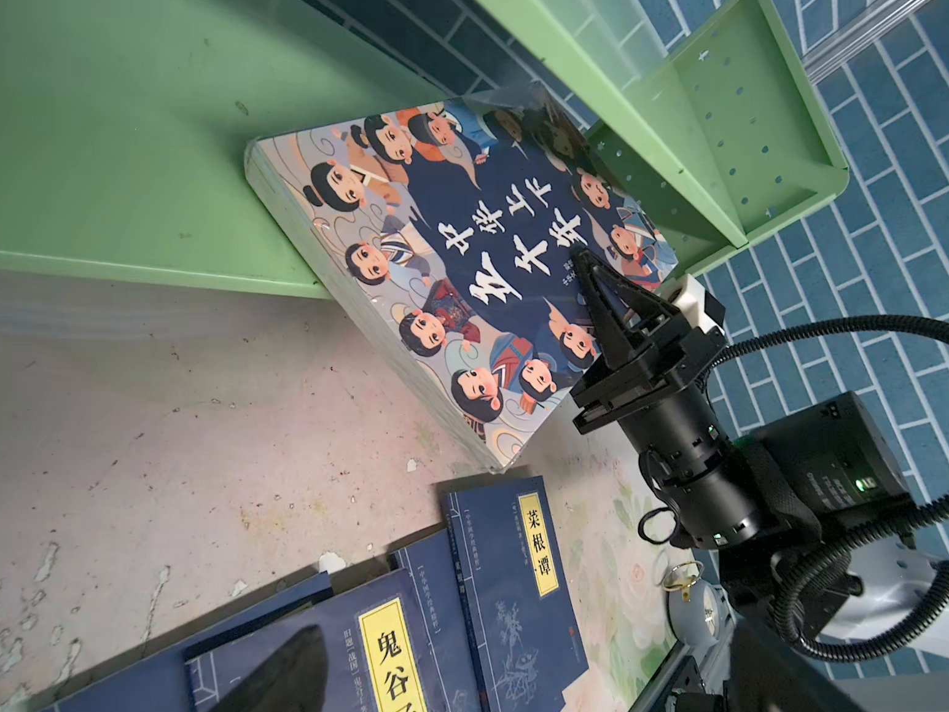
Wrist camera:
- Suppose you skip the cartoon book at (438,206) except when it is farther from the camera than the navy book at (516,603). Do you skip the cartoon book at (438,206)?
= yes
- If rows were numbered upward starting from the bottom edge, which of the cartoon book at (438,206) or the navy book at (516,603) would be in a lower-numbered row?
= the navy book
